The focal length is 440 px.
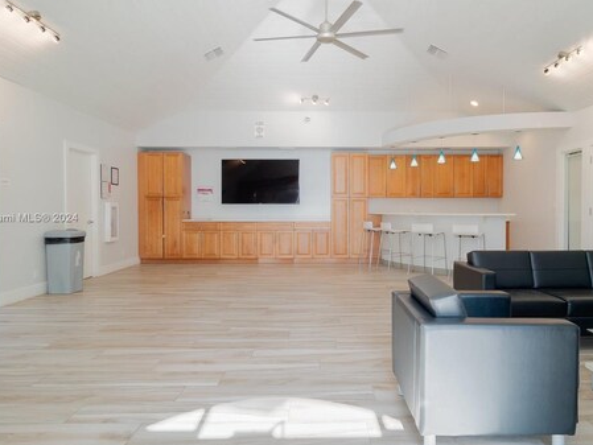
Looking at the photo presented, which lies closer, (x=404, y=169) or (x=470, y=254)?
(x=470, y=254)

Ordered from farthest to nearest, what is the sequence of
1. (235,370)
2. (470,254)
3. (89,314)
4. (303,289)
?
(303,289) > (89,314) > (470,254) > (235,370)

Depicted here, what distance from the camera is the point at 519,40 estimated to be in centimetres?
550

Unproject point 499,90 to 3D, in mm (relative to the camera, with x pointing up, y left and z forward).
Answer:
(2325, -3590, 7432)

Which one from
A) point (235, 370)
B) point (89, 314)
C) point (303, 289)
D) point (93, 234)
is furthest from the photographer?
point (93, 234)

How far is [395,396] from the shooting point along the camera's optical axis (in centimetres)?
276

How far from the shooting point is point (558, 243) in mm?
7119

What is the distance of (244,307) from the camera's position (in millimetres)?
5505

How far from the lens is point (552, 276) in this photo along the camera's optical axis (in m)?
4.14

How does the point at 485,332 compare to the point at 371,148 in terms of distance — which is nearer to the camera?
the point at 485,332

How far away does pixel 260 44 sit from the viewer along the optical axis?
24.2 feet

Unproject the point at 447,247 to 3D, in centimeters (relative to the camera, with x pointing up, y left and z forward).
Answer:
(-46, -279, 788)

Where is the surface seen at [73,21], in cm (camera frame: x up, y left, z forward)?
(220, 243, 501)

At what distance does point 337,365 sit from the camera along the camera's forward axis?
11.0ft

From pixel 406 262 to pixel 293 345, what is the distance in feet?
17.8

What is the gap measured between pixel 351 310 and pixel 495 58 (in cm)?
430

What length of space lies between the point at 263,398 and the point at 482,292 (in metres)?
1.62

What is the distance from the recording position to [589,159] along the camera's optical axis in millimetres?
6300

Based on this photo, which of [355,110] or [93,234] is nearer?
[93,234]

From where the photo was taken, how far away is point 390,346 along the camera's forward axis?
3.75 metres

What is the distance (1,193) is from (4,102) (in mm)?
1134

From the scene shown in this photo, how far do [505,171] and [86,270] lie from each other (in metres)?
8.60

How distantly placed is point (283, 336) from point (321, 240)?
19.1ft
